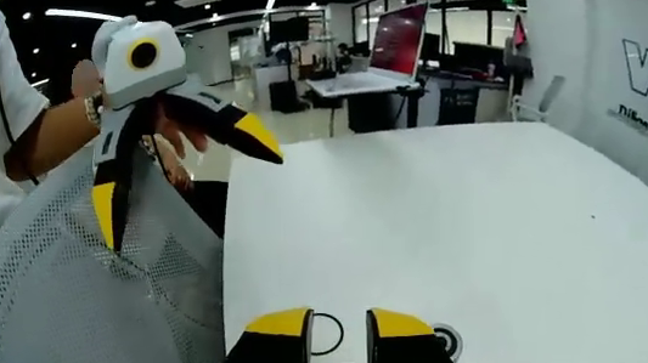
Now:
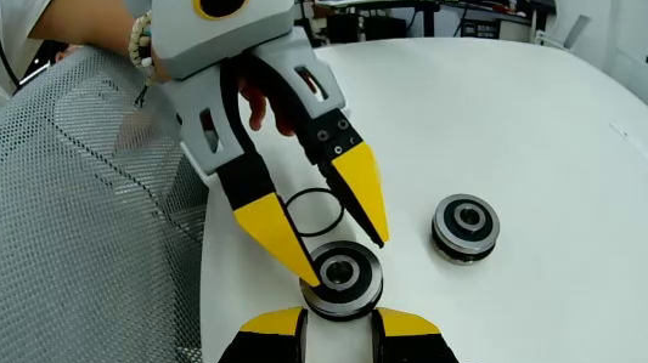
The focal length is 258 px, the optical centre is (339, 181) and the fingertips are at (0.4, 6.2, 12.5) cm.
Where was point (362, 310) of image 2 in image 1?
out of view
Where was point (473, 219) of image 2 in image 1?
[443, 343]
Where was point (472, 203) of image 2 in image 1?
[443, 329]
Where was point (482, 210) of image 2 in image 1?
[449, 336]
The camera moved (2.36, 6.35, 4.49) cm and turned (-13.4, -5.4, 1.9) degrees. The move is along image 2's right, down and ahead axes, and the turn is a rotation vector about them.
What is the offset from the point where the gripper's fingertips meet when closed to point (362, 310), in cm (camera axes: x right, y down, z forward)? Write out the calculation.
Same point in image 1: out of view, so can't triangulate
Depth ≈ 11.1 cm
Right of the camera ≈ 1.1 cm
Down from the camera ≈ 6.1 cm
From the fingertips = (right, down, depth) - fingertips = (1.1, 6.1, 11.1) - (0.4, 6.2, 12.5) = (0.7, -0.1, -1.4) cm
Between the fingers? yes
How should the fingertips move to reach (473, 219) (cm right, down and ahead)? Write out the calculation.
Same point in image 1: (443, 343)
Lens distortion: too large to triangulate
Depth ≈ 13.6 cm
Right of the camera ≈ 7.9 cm
Down from the camera ≈ 2.2 cm
From the fingertips = (right, down, depth) - fingertips = (7.9, 2.2, 13.6) - (0.4, 6.2, 12.5) = (7.5, -4.0, 1.1) cm
Between the fingers? no
